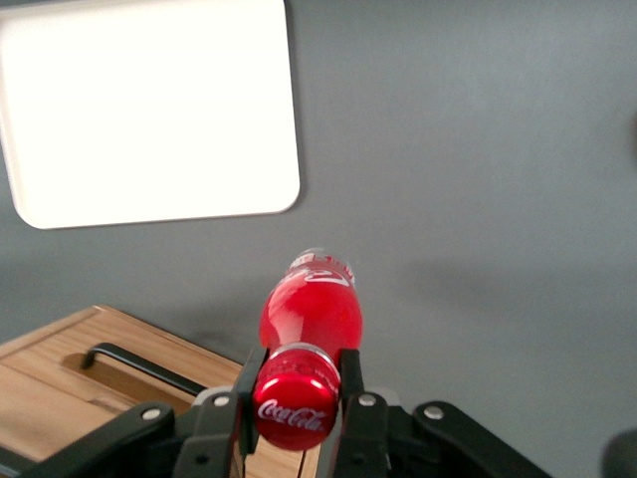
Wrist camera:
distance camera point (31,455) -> ~30.9 centimeters
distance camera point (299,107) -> ~46.0 centimeters
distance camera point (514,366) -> ~50.2 centimeters
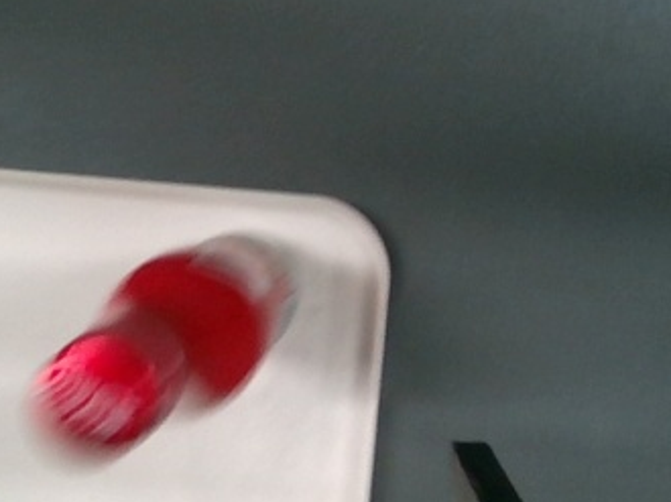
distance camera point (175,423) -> ~36.4 centimeters
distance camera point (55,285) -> ~35.7 centimeters
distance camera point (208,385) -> ~25.6 centimeters
